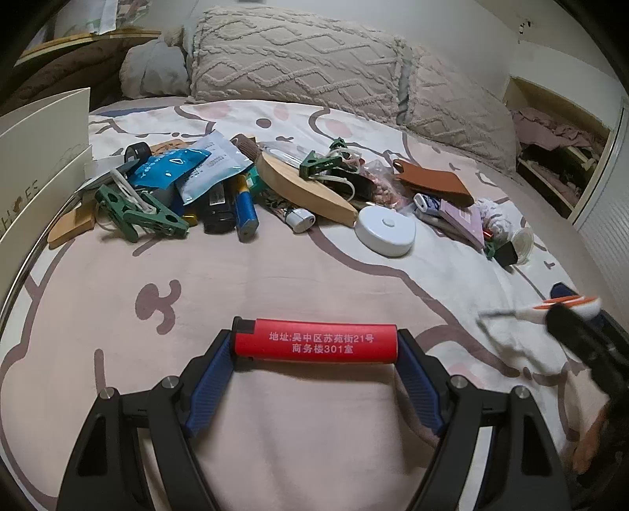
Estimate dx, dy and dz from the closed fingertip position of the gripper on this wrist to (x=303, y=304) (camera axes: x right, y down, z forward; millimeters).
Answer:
(-5, -15, 6)

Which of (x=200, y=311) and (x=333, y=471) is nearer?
(x=333, y=471)

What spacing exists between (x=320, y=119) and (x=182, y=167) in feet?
0.928

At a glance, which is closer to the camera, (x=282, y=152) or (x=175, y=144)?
(x=282, y=152)

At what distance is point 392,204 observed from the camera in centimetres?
22.5

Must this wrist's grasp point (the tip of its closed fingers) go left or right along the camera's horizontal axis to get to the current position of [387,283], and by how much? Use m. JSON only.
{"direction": "right", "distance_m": 0.052}

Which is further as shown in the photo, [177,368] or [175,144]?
[175,144]

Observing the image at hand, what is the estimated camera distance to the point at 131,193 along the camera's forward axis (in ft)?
0.449

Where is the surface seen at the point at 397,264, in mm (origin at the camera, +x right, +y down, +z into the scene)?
(65, -4, 175)

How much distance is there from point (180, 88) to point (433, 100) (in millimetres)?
849

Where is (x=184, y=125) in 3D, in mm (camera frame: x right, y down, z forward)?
(-206, -233, 301)

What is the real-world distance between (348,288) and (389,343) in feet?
0.177

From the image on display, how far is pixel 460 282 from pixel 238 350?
0.582 feet

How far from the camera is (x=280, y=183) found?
0.175 m

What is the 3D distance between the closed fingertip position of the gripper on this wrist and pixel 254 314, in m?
0.033

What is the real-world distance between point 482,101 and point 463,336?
3.516ft

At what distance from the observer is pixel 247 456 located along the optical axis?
7.4 cm

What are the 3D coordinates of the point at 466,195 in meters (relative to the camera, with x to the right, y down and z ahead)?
(0.179, -0.086, 0.229)

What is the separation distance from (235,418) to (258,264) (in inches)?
3.72

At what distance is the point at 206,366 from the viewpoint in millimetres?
81

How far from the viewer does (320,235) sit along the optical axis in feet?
0.597

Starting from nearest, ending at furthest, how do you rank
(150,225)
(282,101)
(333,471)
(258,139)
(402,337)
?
(333,471) < (402,337) < (150,225) < (258,139) < (282,101)

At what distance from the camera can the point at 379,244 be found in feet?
0.585

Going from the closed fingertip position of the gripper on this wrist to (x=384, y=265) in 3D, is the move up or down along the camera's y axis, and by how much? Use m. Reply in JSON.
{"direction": "up", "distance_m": 0.038}

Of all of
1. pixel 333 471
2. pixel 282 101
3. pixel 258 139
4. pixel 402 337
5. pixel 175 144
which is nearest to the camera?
pixel 333 471

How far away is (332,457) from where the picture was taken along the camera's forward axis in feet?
0.263

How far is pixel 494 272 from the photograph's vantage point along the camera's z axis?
0.685ft
